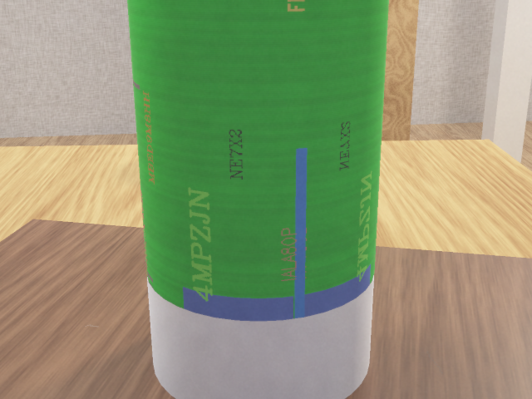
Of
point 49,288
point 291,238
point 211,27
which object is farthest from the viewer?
point 49,288

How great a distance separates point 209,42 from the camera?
20.0 centimetres

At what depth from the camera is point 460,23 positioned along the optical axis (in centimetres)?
321.0

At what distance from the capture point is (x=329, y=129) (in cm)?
21.2

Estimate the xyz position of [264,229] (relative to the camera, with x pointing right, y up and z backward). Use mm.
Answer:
(0, -10, -218)

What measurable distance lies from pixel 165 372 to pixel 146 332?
1.75 inches

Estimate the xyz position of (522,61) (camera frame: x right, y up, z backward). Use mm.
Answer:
(890, 478, -2395)

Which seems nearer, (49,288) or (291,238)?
(291,238)

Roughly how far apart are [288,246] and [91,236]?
21.0cm

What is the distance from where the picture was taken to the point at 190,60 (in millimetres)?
204

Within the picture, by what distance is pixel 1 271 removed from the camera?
35.7cm

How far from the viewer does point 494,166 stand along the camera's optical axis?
0.526m

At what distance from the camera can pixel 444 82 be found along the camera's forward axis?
10.818 ft

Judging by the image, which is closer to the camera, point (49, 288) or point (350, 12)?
point (350, 12)

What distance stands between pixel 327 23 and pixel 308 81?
18mm

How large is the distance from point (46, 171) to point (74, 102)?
2.742m

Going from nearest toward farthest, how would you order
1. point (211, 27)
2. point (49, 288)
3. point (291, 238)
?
1. point (211, 27)
2. point (291, 238)
3. point (49, 288)

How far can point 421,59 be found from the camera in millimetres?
3246

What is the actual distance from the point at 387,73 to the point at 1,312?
1497mm

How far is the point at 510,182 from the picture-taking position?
1.608 ft

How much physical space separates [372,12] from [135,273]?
198 mm

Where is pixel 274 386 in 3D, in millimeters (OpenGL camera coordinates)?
(3, -65, -238)

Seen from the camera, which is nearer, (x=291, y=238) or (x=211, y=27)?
(x=211, y=27)
